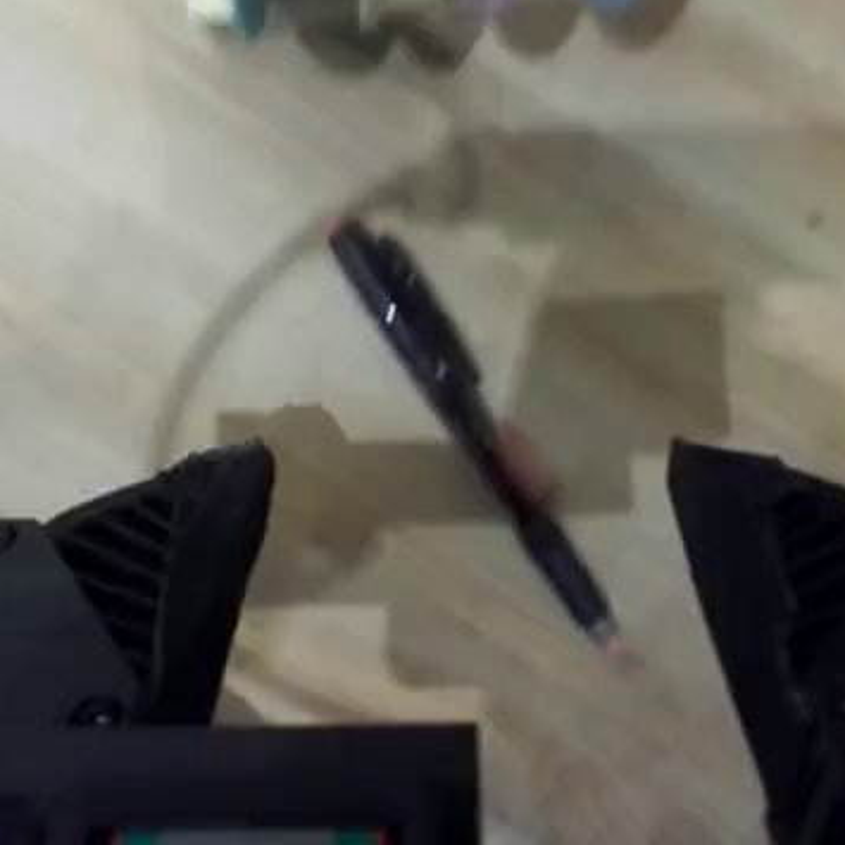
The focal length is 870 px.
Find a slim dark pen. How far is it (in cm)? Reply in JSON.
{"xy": [420, 332], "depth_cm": 23.3}
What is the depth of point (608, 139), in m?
0.230
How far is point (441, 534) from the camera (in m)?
0.248
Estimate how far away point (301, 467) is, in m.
0.246
